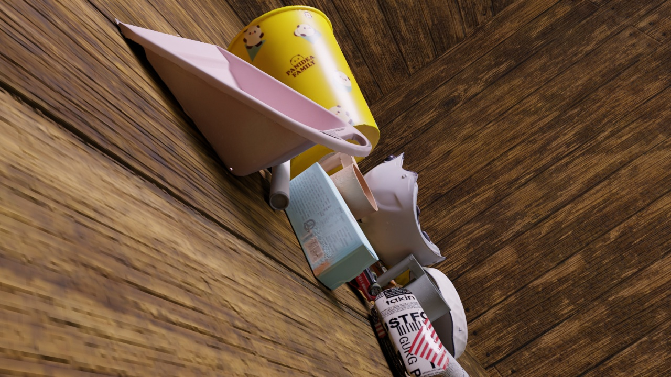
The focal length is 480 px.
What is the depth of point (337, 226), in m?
0.630
